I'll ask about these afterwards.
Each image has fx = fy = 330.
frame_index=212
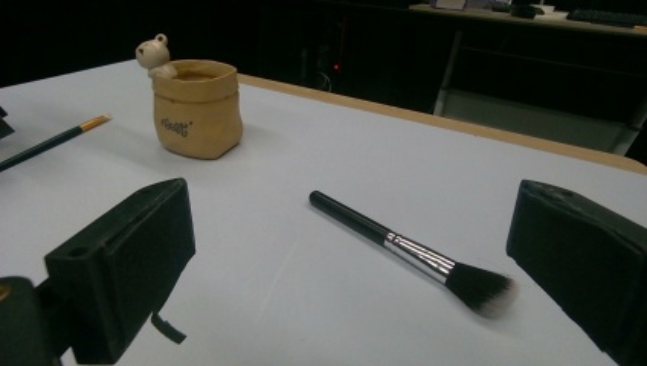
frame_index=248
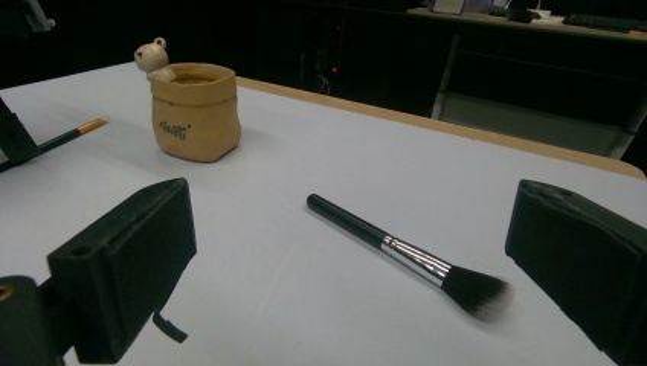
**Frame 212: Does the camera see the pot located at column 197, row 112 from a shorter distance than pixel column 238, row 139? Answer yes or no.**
Yes.

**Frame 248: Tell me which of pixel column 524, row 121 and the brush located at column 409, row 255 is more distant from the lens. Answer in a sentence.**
Of pixel column 524, row 121 and the brush located at column 409, row 255, the one with the larger depth is pixel column 524, row 121.

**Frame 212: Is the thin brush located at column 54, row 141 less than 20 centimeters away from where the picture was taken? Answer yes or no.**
No.

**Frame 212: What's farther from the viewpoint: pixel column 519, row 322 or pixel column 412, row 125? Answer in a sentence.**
From the camera's viewpoint, the farther of pixel column 519, row 322 and pixel column 412, row 125 is pixel column 412, row 125.

